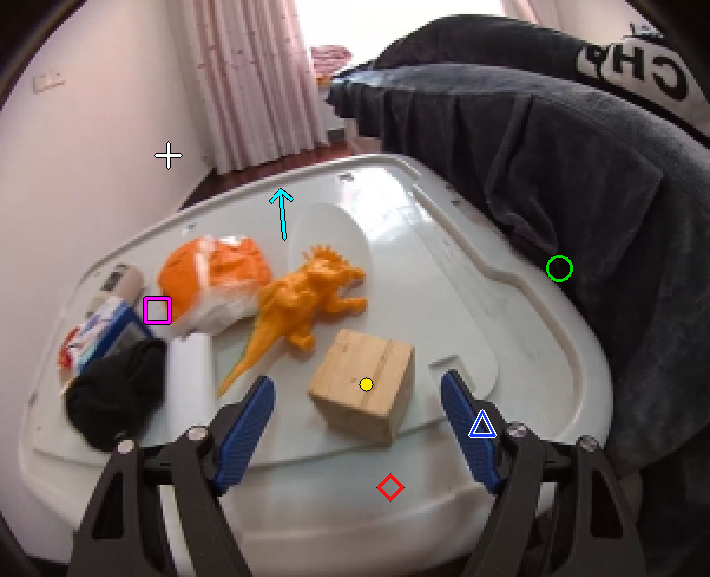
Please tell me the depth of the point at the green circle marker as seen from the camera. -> Approx. 16.8 cm.
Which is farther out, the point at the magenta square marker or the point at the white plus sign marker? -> The point at the white plus sign marker.
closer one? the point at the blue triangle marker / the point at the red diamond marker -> The point at the blue triangle marker.
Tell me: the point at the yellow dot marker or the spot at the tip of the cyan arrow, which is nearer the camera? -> The point at the yellow dot marker.
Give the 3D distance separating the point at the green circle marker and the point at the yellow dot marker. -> Approx. 17.6 cm.
